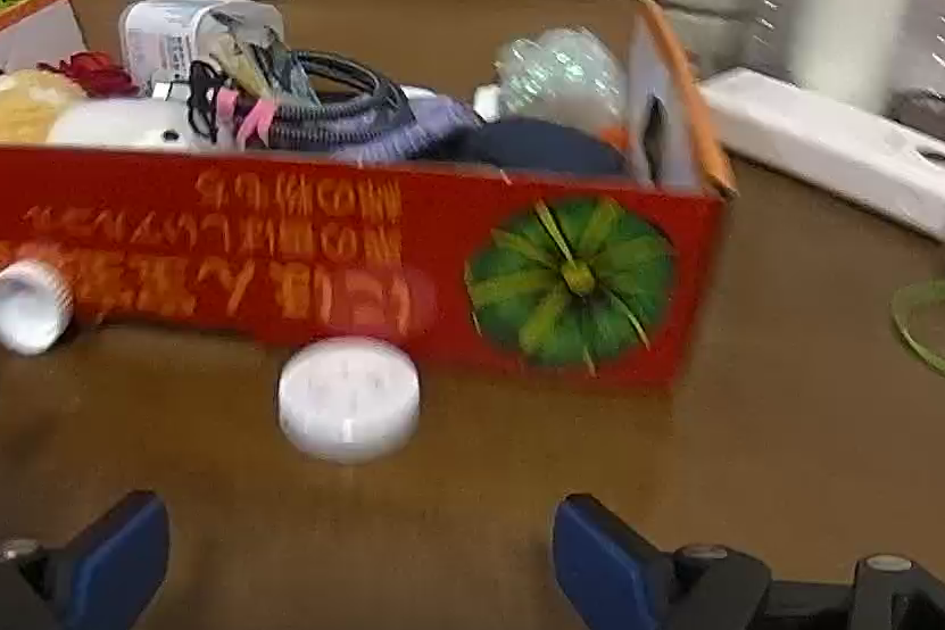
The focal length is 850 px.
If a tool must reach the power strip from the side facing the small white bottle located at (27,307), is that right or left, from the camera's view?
Left
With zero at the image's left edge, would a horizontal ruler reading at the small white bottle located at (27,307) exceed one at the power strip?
No
